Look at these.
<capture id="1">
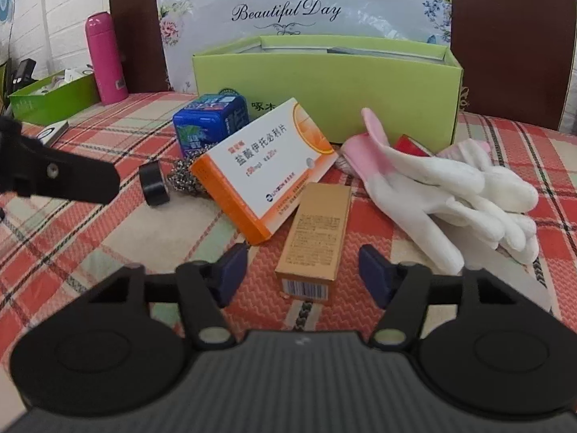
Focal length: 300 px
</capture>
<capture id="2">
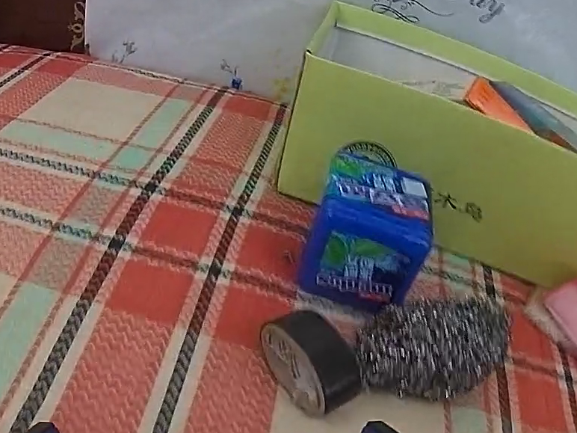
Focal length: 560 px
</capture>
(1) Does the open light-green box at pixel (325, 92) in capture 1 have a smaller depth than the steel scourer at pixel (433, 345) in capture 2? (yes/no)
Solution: no
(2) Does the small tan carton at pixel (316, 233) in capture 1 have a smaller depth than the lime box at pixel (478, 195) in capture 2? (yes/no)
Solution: yes
